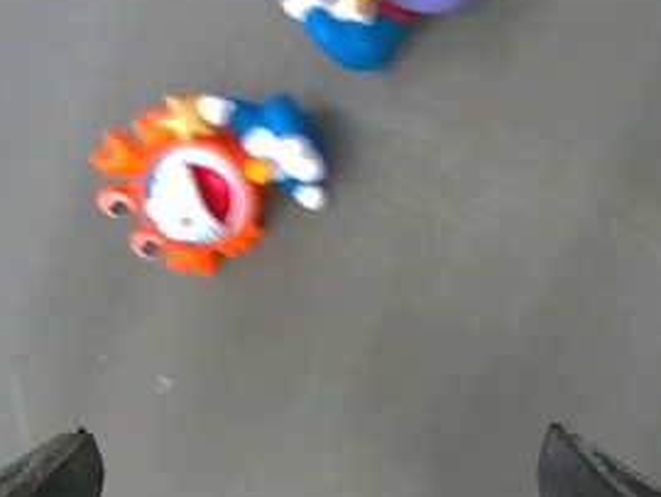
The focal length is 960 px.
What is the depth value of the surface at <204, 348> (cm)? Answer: approx. 23.7 centimetres
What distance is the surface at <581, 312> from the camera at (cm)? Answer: approx. 19.5 centimetres
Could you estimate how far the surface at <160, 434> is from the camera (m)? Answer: approx. 0.242 metres
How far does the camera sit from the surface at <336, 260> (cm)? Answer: approx. 22.2 centimetres
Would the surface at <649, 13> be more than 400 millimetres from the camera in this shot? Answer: no
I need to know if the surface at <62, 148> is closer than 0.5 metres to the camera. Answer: yes
